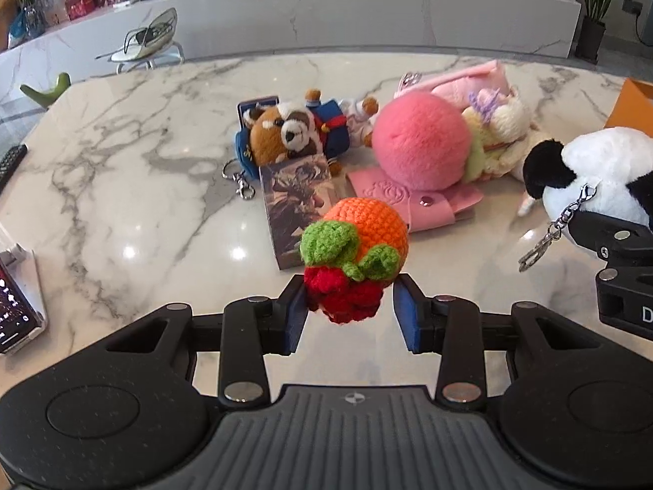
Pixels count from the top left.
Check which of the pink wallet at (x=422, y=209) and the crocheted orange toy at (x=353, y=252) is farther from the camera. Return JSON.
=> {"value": "pink wallet"}
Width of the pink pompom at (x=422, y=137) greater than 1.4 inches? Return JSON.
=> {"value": true}
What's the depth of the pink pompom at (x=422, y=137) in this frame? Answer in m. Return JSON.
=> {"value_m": 0.262}
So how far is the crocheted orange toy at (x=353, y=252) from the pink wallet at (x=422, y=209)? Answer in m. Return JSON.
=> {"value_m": 0.162}
